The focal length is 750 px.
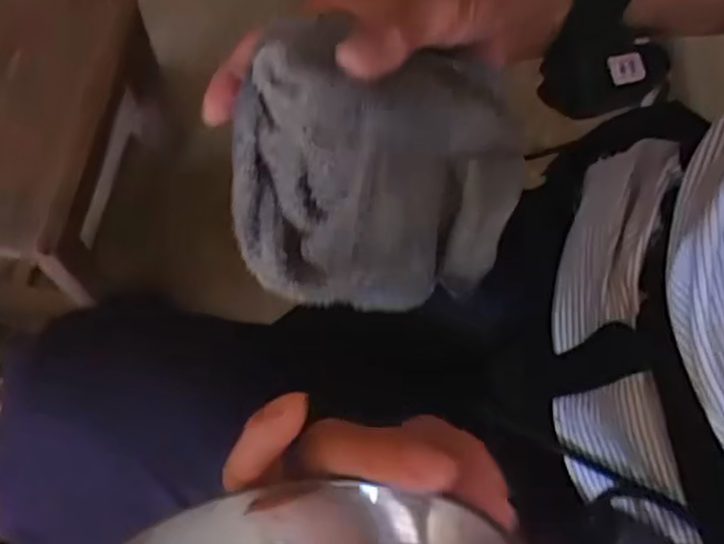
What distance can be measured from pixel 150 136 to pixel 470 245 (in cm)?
68.0

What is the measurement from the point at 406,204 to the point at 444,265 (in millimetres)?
83

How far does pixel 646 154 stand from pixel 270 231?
0.266 m

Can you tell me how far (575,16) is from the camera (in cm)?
39.6

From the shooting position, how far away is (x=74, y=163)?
758 millimetres

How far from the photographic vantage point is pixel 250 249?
0.390 metres

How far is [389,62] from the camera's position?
305 millimetres

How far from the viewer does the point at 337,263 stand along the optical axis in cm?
36.4

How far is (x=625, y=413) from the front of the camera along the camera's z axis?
0.415 m

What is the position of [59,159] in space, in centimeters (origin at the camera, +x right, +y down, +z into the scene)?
(-31.9, -11.9, 75.6)

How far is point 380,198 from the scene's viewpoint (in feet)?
1.083

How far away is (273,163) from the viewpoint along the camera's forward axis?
0.351 m

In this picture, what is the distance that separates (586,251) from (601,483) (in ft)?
0.442

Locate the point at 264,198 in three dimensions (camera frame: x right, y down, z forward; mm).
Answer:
(-50, -38, 371)

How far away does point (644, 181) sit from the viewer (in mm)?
479

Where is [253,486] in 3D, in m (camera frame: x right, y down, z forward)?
(-0.039, 0.075, 0.270)
